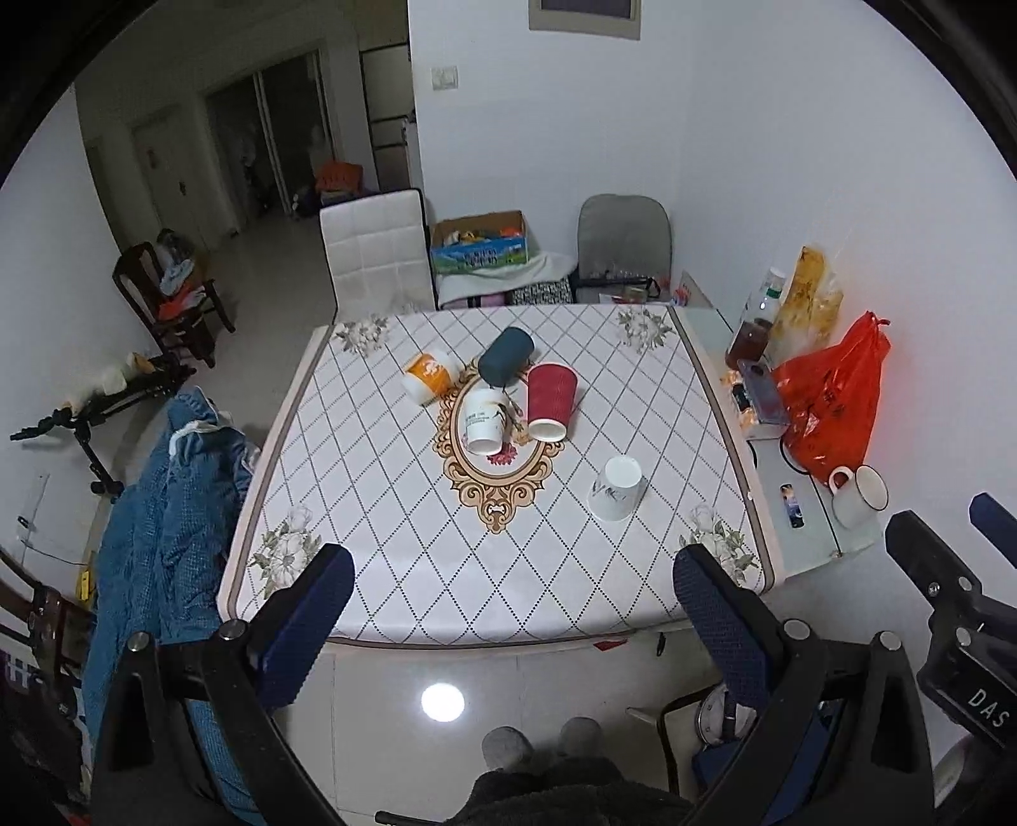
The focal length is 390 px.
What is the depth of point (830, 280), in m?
0.510
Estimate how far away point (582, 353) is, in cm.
78.6
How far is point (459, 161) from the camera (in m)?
1.182
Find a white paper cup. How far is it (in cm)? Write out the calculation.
Location: (485, 408)
Edge pixels: (486, 388), (486, 455)
Size in pixels = 455 − 388 = 67 px
Physical size ≈ 11.6 cm
Distance = focal length × physical size ÷ size in pixels = 390 × 11.6 ÷ 67 = 67.5 cm
